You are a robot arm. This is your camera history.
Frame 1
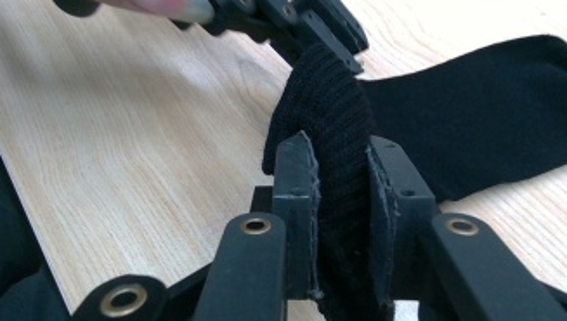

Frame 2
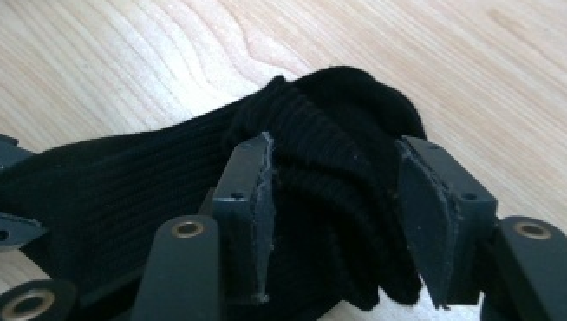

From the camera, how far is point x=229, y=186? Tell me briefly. Somewhere near 3.0 inches.
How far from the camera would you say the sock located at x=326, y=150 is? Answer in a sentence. I'd say 4.2 inches.
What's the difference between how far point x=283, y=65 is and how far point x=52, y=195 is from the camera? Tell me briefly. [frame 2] 2.6 inches farther.
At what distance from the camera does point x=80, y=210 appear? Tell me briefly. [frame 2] 4.7 inches.
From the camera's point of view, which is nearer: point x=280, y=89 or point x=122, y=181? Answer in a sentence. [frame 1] That would be point x=122, y=181.
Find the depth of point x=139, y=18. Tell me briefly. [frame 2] 7.7 inches.
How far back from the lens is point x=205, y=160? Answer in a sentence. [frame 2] It's about 5.5 inches away.
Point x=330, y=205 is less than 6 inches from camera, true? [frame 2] Yes.
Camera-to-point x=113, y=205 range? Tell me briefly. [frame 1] Depth: 7.1 inches.
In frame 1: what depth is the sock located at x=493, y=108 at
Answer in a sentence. Its depth is about 8.5 inches.
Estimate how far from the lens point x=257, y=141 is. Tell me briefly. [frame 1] 7.9 inches from the camera.
